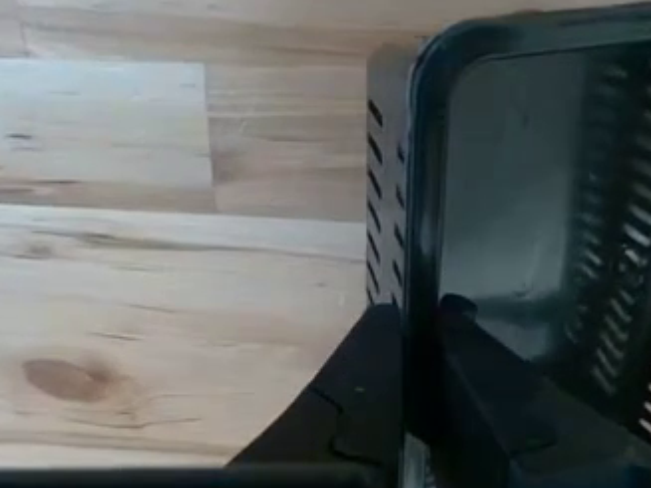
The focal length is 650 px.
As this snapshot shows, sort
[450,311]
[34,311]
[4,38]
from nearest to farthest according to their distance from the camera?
[450,311] → [4,38] → [34,311]

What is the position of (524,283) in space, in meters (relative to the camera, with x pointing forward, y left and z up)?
(0.180, -0.056, -0.011)

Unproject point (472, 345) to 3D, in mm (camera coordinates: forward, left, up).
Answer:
(87, -20, -14)

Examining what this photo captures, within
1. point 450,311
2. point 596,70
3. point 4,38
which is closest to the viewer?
point 450,311

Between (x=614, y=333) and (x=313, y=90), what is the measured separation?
10.8 centimetres

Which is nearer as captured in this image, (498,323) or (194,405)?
(498,323)

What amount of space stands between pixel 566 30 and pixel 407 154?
26 millimetres

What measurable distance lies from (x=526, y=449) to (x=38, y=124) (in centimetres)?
17.0

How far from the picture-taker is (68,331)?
8.60 inches

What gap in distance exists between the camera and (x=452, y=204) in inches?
6.65

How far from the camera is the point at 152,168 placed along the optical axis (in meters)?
0.19

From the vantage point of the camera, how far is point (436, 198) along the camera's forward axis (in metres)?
0.09

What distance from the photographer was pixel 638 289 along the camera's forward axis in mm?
176

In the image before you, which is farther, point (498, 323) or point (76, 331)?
point (76, 331)

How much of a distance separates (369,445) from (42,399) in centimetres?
20.3

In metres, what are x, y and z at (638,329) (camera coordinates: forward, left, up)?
(0.179, -0.087, -0.024)

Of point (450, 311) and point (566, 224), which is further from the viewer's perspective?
point (566, 224)

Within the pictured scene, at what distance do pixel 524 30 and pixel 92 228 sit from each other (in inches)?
6.06

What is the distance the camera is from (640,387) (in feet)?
0.60

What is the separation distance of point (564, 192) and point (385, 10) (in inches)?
2.62

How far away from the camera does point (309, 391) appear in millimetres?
75

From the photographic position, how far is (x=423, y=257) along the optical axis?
91 mm

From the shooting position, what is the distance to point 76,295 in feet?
0.69
